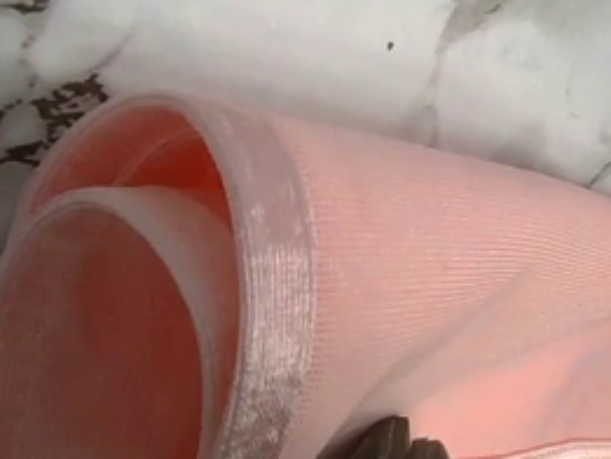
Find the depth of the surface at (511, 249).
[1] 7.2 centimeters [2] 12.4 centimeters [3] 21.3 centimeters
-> [2] 12.4 centimeters
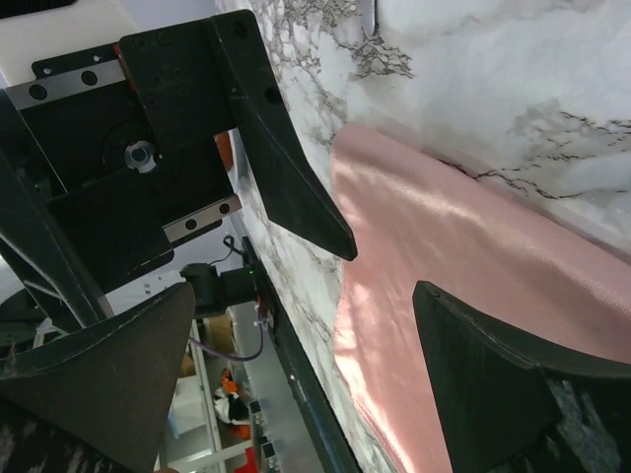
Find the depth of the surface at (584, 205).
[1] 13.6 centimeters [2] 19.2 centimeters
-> [1] 13.6 centimeters
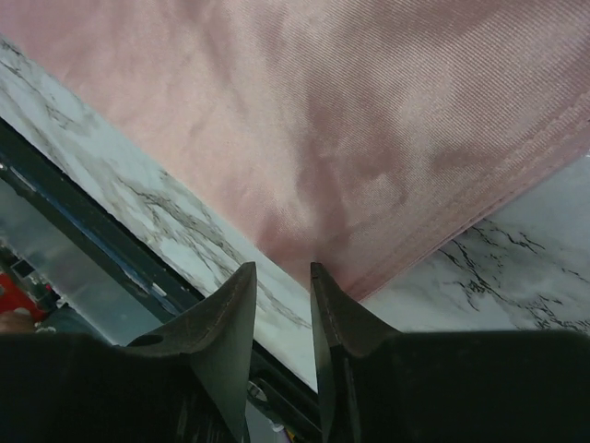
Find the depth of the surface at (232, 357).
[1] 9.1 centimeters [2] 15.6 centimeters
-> [1] 9.1 centimeters
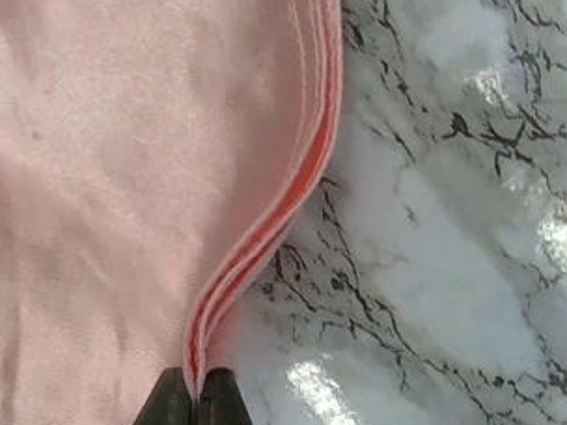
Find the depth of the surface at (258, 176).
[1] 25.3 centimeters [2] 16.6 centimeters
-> [2] 16.6 centimeters
